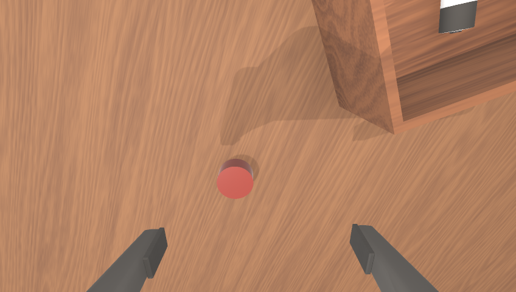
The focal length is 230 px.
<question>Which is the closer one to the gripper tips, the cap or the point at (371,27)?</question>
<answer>cap</answer>
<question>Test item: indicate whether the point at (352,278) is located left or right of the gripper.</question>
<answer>right</answer>
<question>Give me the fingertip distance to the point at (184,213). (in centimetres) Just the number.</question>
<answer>11.9</answer>
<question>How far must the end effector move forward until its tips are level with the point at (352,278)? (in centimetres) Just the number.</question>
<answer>8.8</answer>
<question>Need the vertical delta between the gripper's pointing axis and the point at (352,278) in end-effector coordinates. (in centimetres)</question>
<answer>down by 14.0</answer>
